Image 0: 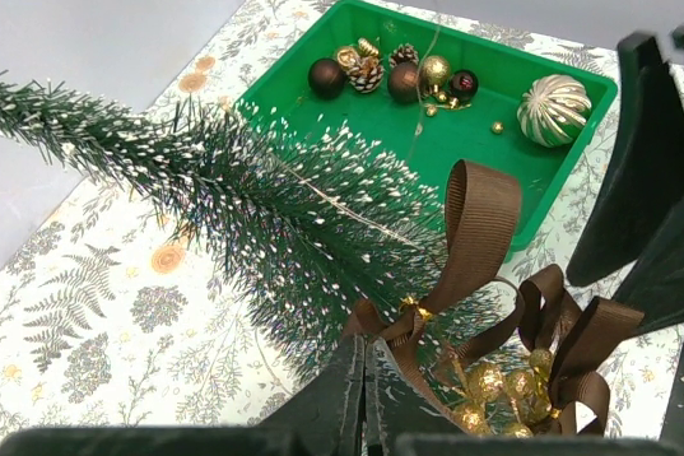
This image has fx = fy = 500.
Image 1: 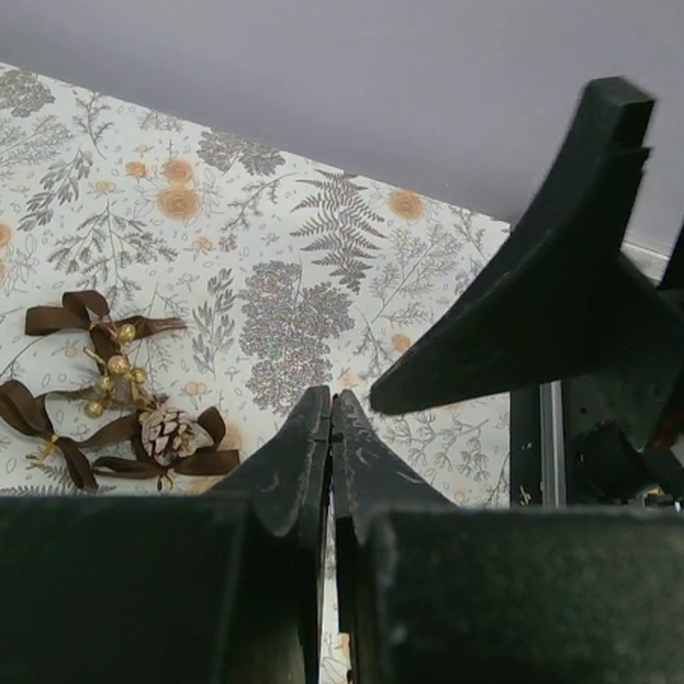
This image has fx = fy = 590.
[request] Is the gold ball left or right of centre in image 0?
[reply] Right
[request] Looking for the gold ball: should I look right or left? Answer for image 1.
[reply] Left
